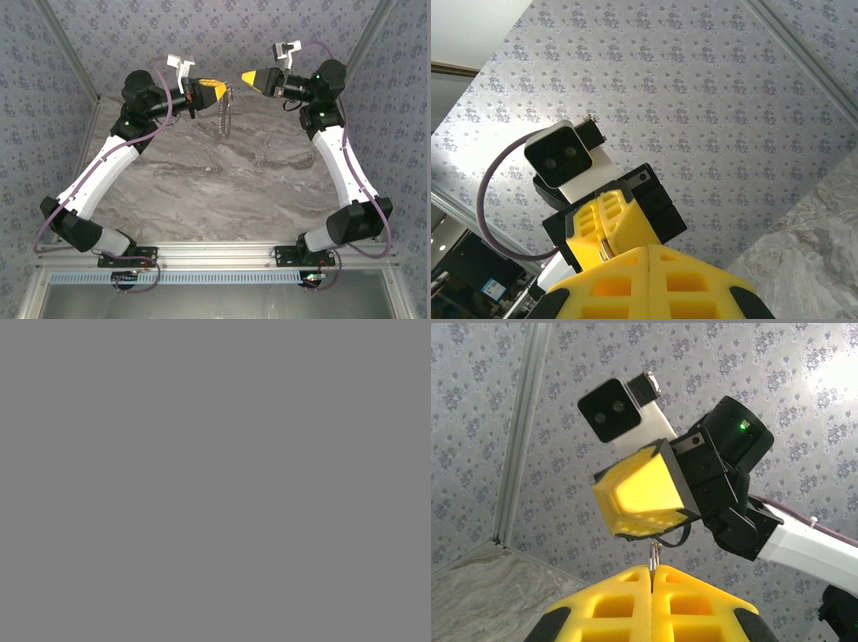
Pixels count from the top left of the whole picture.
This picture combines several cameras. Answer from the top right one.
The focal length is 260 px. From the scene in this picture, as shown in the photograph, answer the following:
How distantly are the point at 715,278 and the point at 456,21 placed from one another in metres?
2.672

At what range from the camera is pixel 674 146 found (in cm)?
78.4

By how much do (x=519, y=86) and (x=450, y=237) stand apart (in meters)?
5.071

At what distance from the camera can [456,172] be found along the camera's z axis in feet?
2.587

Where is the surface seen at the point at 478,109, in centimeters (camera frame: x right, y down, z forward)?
(-48.6, -14.7, 74.9)

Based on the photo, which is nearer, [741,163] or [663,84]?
[663,84]

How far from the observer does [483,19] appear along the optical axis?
215.5 centimetres

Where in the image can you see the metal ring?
(605, 251)

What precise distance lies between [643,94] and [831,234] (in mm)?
595

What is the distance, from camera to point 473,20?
6.886ft

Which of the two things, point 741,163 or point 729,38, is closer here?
point 729,38

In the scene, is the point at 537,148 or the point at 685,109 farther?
the point at 685,109

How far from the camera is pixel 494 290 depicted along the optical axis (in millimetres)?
877

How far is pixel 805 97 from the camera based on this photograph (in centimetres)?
76.1

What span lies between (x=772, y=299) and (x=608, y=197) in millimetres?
617

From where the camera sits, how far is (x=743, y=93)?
0.756 meters

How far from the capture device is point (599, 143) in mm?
221

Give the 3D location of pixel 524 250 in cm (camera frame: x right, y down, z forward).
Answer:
(-39.5, 29.8, 84.8)
